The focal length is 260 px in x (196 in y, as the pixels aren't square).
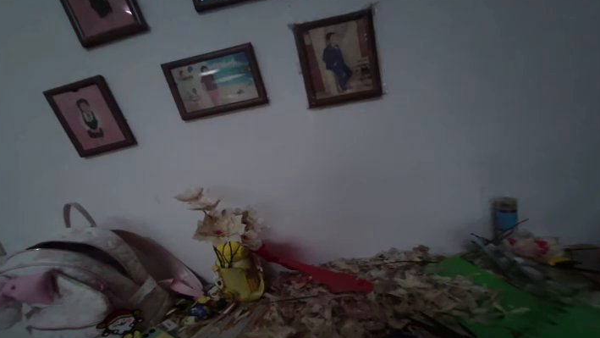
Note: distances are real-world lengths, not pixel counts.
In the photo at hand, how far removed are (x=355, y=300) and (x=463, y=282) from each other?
216 mm

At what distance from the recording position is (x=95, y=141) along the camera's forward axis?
23.87 inches

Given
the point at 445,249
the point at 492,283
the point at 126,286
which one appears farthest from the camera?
the point at 445,249

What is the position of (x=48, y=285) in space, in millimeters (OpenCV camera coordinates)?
(-422, 257, 366)

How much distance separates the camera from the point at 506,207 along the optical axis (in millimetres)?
625

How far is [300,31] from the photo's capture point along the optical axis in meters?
0.594

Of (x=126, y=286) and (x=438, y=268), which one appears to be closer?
(x=126, y=286)

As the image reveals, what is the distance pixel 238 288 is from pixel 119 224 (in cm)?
40.0

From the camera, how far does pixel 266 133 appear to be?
737mm

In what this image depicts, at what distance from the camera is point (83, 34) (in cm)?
58.1

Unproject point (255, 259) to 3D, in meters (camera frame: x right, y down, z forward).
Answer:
(-0.110, 0.297, 0.605)

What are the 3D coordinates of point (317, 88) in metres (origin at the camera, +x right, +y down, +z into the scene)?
(0.032, -0.219, 0.612)

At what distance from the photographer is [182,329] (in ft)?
1.510

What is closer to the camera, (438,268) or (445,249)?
(438,268)

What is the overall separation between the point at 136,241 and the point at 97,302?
251 mm

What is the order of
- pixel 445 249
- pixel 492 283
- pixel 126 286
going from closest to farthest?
1. pixel 126 286
2. pixel 492 283
3. pixel 445 249

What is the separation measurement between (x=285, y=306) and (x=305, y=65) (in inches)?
26.61

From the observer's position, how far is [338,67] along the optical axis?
606mm

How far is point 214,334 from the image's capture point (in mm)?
444

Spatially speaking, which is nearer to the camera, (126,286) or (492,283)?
(126,286)

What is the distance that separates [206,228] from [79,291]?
0.280 metres

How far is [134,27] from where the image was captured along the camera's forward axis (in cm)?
59.1

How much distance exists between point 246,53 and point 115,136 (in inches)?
15.11
